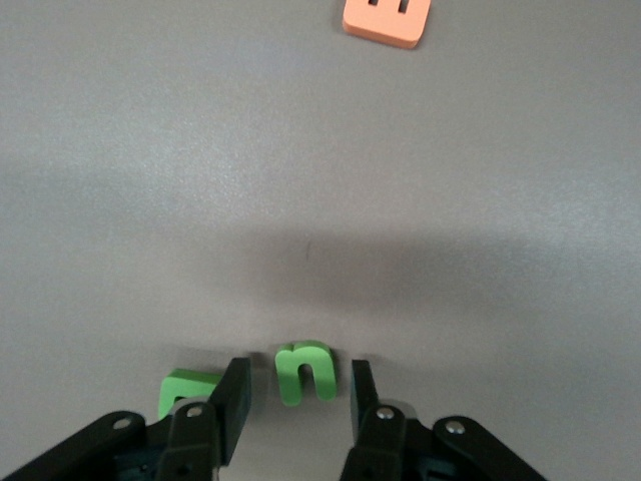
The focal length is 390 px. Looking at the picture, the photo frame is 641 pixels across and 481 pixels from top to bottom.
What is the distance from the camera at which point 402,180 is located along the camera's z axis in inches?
6.33

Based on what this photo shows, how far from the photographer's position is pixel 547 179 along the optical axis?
16.2 centimetres

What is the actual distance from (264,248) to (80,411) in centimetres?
10.7

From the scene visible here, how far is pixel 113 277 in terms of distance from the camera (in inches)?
6.38

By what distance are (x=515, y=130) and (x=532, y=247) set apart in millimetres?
49

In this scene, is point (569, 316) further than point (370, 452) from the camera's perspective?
Yes

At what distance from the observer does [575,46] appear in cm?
15.8

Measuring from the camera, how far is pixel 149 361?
16.5 cm

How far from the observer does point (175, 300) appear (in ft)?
0.54

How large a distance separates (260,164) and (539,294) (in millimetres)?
130

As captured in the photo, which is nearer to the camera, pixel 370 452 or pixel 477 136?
pixel 370 452

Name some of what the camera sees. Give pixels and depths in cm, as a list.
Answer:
- green letter [287, 372]: 15.9 cm

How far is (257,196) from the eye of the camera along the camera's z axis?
16.0 cm

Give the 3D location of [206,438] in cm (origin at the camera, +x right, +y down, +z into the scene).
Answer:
(-3.0, 4.9, 9.8)

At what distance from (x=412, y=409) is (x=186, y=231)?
11.8 centimetres

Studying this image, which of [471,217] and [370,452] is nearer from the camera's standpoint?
[370,452]

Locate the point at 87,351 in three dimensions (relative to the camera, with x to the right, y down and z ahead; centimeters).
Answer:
(-10.1, 4.5, 16.4)

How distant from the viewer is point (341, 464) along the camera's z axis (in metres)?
0.17
